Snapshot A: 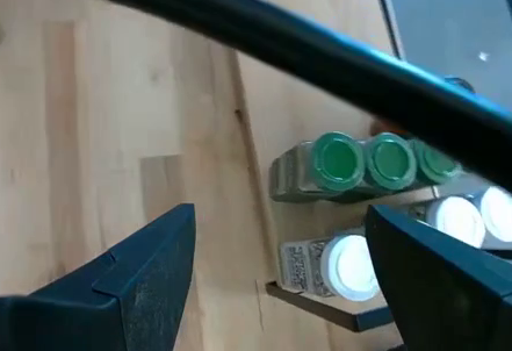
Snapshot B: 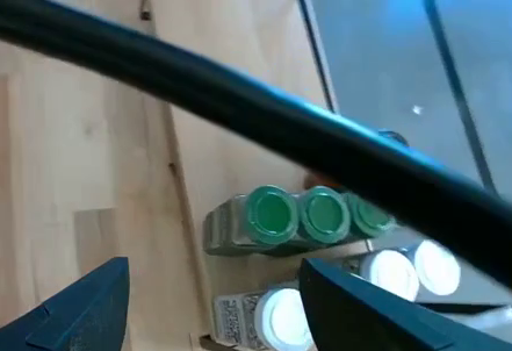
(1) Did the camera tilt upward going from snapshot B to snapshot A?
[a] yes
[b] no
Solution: b
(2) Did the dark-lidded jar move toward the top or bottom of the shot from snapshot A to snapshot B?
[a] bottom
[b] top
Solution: a
